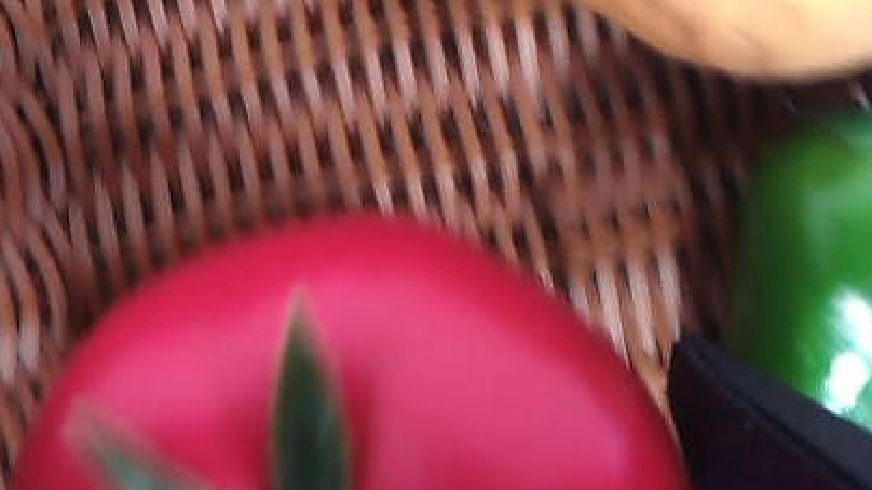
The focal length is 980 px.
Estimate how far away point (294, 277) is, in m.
0.11
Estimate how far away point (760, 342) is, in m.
0.15
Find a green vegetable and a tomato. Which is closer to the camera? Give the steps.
Green vegetable: pixel (860, 262), depth ≈ 13.7 cm
Tomato: pixel (514, 460), depth ≈ 9.9 cm
Compare the depths: 9.9 < 13.7
Closer: tomato
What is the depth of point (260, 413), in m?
0.10
